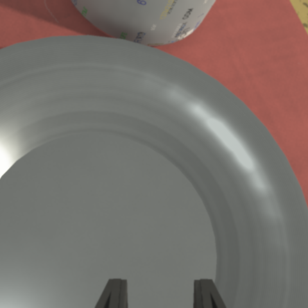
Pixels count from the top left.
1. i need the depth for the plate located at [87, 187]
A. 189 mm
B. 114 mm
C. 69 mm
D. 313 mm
A
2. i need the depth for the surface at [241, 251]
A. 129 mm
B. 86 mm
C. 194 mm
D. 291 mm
C
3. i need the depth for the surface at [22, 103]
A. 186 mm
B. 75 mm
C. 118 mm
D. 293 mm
A
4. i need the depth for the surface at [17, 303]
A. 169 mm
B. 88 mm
A
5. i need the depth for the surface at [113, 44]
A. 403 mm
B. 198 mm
B
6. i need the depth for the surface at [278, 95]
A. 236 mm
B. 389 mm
A
